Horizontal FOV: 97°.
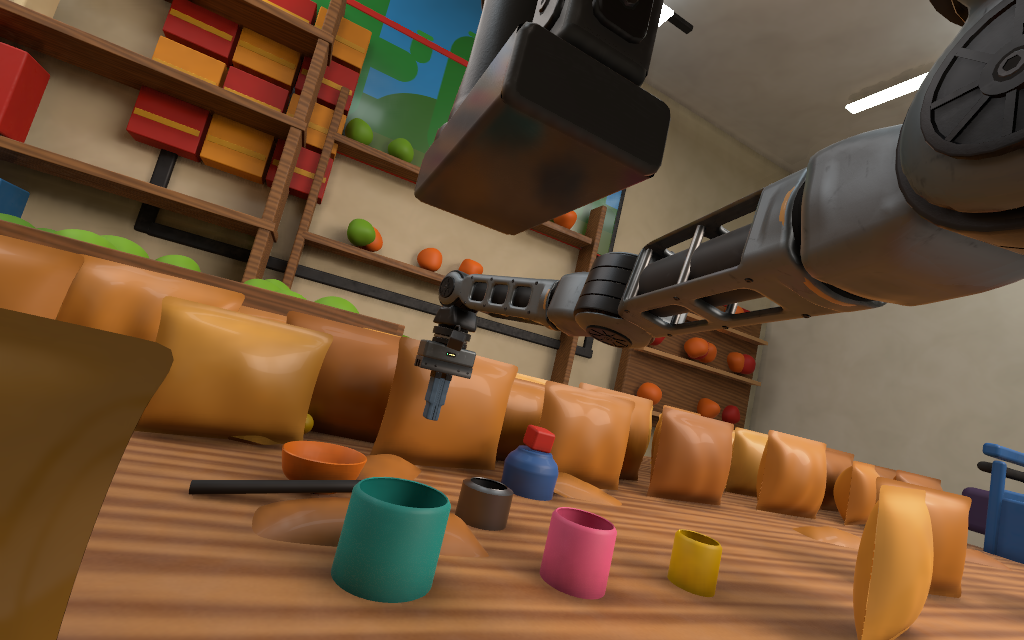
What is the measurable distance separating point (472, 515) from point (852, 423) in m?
4.379

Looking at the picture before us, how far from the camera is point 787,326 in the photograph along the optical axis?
4582mm

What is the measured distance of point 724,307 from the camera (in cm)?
430.3

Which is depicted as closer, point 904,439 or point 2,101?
point 2,101

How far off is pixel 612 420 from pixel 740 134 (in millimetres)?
4505

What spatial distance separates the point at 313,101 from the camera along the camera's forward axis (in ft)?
8.824

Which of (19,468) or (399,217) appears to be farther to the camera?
(399,217)

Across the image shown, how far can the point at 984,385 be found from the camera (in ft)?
10.445

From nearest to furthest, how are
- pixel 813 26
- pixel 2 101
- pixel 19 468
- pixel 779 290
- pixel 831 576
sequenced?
pixel 19 468 → pixel 779 290 → pixel 831 576 → pixel 2 101 → pixel 813 26

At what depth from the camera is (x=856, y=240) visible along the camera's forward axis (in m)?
0.240

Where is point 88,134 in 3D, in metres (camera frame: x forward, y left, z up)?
(2.465, 2.301, 1.008)

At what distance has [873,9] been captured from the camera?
2.962 metres

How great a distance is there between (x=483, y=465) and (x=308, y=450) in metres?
0.433

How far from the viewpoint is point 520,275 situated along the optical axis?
11.704ft

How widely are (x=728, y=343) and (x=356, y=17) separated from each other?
4037 mm

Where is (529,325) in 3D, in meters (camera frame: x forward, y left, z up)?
(3.596, -0.139, -0.044)

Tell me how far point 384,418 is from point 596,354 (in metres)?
3.136

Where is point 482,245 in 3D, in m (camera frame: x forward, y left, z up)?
(3.434, 0.223, 0.564)

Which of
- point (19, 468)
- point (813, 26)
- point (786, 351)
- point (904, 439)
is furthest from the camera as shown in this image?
point (786, 351)

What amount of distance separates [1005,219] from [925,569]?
60.4 cm

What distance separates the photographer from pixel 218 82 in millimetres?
2596

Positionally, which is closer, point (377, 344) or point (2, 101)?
point (377, 344)

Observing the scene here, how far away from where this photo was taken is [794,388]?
435.5cm
